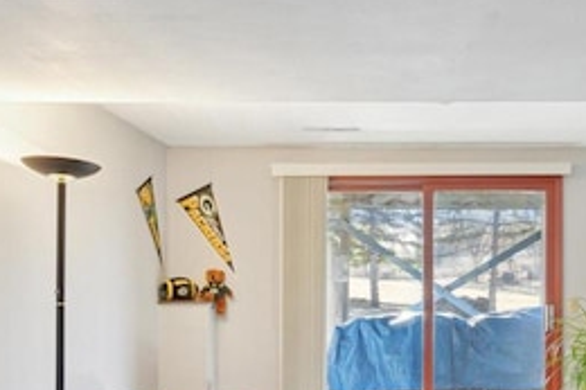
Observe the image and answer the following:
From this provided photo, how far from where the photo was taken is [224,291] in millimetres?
5518

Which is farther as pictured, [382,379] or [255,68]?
[382,379]

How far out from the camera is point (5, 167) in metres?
3.69

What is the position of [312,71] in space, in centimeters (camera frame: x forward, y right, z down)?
(280, 9, -46)

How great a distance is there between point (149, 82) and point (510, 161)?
3.08 m

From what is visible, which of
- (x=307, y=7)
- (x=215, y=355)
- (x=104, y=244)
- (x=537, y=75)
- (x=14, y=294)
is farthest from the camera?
(x=215, y=355)

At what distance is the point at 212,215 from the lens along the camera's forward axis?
18.5 feet

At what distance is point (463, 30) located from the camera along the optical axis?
2.31 metres

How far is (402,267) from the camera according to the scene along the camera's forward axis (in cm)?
537

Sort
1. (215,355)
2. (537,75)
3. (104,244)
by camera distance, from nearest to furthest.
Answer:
(537,75) → (104,244) → (215,355)

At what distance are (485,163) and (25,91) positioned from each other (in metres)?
3.19

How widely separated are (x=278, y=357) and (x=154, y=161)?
1705 millimetres

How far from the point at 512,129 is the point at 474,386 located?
196cm

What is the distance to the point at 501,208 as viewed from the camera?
5312 mm

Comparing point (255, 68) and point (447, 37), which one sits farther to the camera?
point (255, 68)

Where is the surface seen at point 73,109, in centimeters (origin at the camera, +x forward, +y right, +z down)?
(432, -118, -45)

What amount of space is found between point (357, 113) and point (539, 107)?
3.65 feet

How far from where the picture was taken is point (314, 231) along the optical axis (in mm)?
5404

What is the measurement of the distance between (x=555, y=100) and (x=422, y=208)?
8.08ft

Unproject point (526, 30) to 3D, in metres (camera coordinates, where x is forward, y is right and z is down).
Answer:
(2.27, 0.75, -0.53)

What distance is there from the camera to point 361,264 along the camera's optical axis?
544 cm

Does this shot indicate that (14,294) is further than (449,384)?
No

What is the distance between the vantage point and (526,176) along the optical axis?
5.24m
